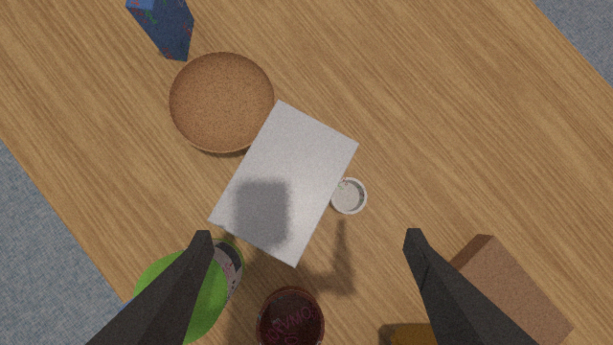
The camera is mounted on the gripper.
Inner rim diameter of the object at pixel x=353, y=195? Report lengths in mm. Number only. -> 31
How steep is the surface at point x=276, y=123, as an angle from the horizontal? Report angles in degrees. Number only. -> 0
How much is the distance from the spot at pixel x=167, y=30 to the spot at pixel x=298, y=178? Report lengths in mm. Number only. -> 184
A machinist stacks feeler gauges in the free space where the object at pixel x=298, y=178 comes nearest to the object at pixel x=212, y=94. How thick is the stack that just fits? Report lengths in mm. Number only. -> 7
